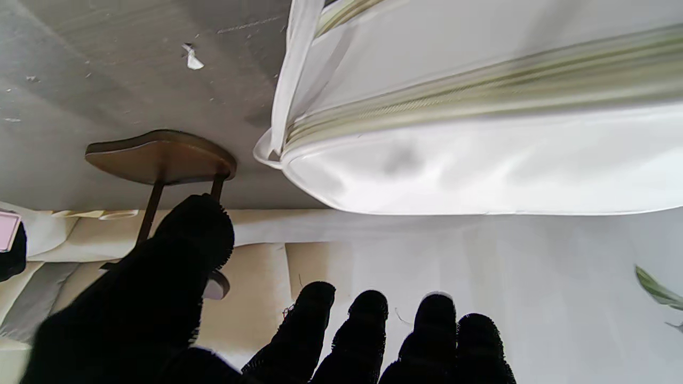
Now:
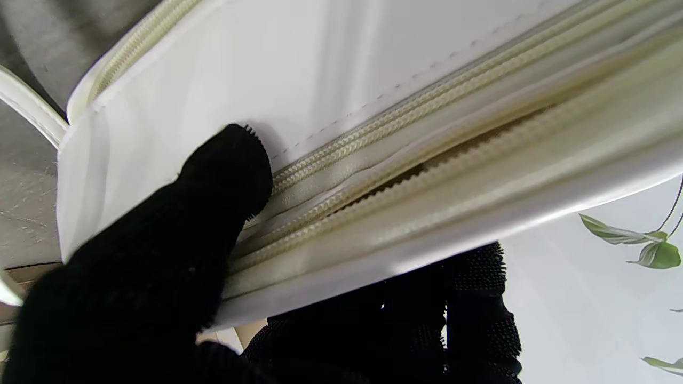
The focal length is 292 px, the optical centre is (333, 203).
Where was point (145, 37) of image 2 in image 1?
out of view
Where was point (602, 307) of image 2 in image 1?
[616, 344]
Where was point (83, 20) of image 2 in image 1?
out of view
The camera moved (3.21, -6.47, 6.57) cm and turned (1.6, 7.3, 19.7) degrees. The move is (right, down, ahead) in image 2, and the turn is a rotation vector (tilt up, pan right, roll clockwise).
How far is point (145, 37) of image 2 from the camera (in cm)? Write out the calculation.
Same point in image 1: out of view, so can't triangulate
Depth ≈ 9.7 cm
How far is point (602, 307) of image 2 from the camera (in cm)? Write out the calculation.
Same point in image 1: (616, 344)
Lens distortion: small
Without the rotation = (616, 344) rotated by (-1.6, -7.3, -19.7) degrees = (581, 250)
Shift in y = 250 − 307 = -57 px
Pixels from centre = 250 − 203 = 47 px
Depth = (focal length × move down − pixels from centre × move ahead) / shift = (292 × (-6.47) − 47 × 6.57) / (-57) = (-1889.24 − 308.79) / (-57) = -2198.03 / (-57) = 38.6 cm
